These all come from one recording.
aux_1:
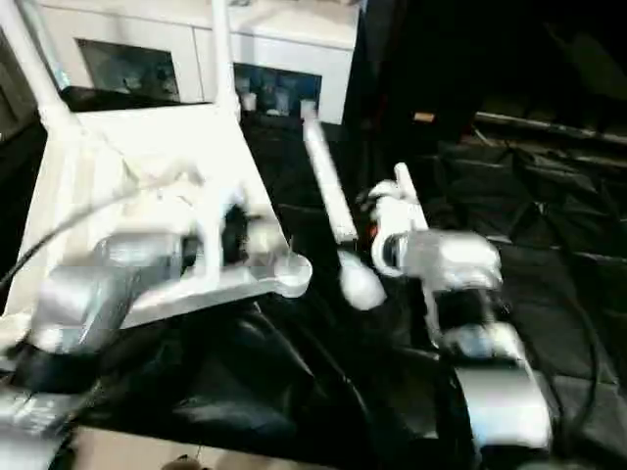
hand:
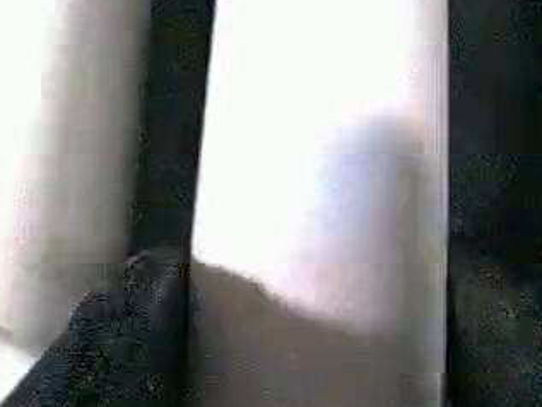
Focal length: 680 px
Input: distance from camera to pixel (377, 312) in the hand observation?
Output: 3.4 inches
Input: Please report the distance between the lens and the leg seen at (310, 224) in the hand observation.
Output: 3.5 inches
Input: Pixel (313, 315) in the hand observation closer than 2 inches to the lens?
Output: no
